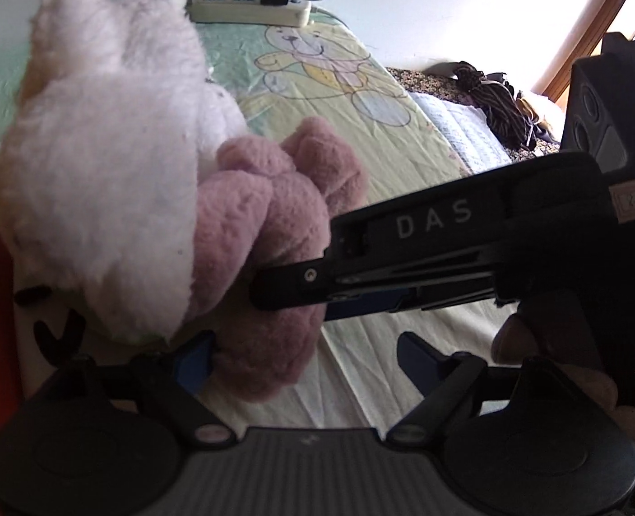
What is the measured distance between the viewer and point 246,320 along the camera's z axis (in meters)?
0.136

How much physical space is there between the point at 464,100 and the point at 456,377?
30.54 inches

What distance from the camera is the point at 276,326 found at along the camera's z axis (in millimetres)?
138

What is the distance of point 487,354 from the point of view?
208mm

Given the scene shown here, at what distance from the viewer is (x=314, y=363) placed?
0.587 ft

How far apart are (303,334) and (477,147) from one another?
1.835 feet

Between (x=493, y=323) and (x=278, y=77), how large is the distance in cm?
30.4

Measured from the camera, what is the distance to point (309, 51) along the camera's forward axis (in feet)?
1.173

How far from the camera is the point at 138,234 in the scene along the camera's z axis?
65mm

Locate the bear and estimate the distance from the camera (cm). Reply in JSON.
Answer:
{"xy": [270, 234], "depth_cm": 14.1}

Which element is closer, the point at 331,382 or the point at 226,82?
the point at 331,382

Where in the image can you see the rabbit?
(112, 170)

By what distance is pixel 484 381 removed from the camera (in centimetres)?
8.6

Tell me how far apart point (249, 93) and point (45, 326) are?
0.852 feet

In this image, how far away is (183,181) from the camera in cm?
8.0

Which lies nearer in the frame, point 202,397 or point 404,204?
point 404,204

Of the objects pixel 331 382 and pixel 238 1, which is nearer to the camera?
pixel 331 382

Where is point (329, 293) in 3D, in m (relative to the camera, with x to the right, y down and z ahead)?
(0.004, 0.013, 0.121)

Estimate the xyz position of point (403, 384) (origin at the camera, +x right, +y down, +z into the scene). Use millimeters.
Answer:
(51, 74, 184)

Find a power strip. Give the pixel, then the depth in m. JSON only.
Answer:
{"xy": [252, 8], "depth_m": 0.349}
